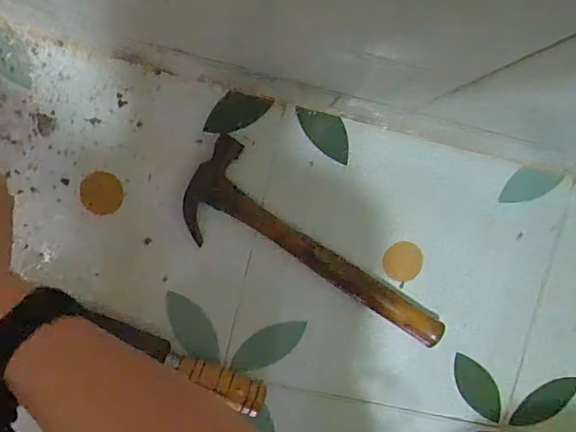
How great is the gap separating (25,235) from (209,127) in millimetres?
202

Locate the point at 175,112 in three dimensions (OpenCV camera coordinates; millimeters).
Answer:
(-105, -96, 455)

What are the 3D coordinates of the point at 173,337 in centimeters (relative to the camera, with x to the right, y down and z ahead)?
(-11.2, 11.9, 47.7)

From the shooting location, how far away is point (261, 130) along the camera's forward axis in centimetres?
46.0

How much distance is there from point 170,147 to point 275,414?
28.4 centimetres

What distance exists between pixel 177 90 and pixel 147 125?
43mm

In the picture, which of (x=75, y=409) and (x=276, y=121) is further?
(x=276, y=121)

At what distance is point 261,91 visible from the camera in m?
0.456

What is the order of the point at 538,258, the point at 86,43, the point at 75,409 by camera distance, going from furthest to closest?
1. the point at 538,258
2. the point at 86,43
3. the point at 75,409

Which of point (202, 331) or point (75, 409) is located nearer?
point (75, 409)

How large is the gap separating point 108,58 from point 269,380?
0.346m

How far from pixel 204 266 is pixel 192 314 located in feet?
0.163

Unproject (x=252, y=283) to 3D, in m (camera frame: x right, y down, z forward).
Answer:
(-0.035, 0.067, 0.482)

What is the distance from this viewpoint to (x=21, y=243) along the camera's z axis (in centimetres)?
45.9

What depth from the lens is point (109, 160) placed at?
45.9 centimetres

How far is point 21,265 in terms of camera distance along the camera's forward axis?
46.1 centimetres

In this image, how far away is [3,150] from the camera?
0.450m

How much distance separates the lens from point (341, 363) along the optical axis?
494 mm

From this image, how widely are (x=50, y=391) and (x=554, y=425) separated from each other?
1.996ft

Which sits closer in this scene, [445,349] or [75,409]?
[75,409]

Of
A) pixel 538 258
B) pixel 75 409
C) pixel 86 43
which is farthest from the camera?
pixel 538 258

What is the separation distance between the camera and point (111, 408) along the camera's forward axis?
0.940 ft

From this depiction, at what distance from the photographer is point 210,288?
1.573 ft
